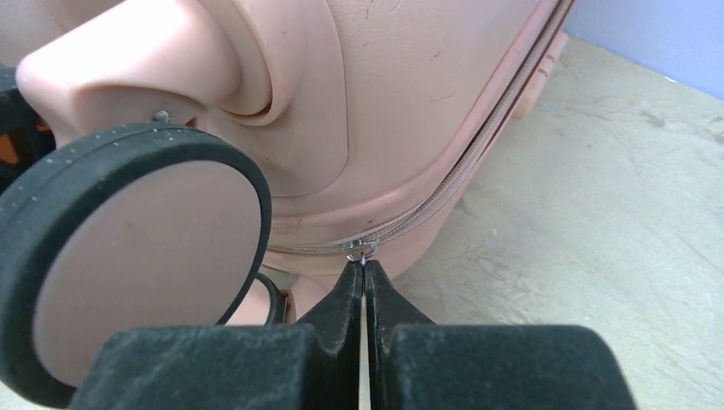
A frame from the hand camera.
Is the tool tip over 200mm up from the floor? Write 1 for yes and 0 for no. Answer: 0
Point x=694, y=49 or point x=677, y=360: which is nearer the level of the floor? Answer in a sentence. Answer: Of point x=694, y=49 and point x=677, y=360, point x=677, y=360 is lower.
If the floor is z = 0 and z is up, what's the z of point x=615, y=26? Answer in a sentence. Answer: Relative to the floor, the height of point x=615, y=26 is 22mm.
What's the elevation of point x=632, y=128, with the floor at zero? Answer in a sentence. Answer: Relative to the floor, the height of point x=632, y=128 is 0mm.
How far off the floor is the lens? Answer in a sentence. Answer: The lens's height over the floor is 248mm.
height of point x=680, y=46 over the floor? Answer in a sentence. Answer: Relative to the floor, the height of point x=680, y=46 is 27mm.
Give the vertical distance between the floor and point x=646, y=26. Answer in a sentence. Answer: Point x=646, y=26 is 32mm above the floor.
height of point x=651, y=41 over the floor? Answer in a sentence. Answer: Measured up from the floor, point x=651, y=41 is at 23mm.
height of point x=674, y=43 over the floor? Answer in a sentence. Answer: Point x=674, y=43 is 28mm above the floor.
